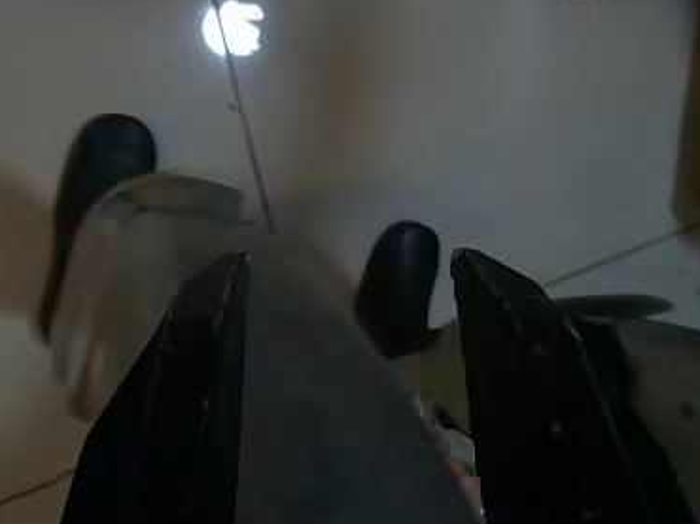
The z-distance from the camera to the spot at pixel (383, 309) is 71 cm.
In camera coordinates, the spot at pixel (400, 301) has a depth of 71 cm.
Of the pair the spot at pixel (689, 76) and the spot at pixel (12, 305), the one farther out is the spot at pixel (689, 76).
Between the spot at pixel (689, 76) and the spot at pixel (383, 309), the distance is 43 cm.
The depth of the spot at pixel (695, 63) is 83 cm.
The depth of the spot at pixel (572, 21) is 74 cm.
Measured in 3D, the distance from the spot at pixel (400, 301) to the spot at pixel (572, 21) is 32 cm.
The depth of the spot at pixel (502, 237) is 77 cm.
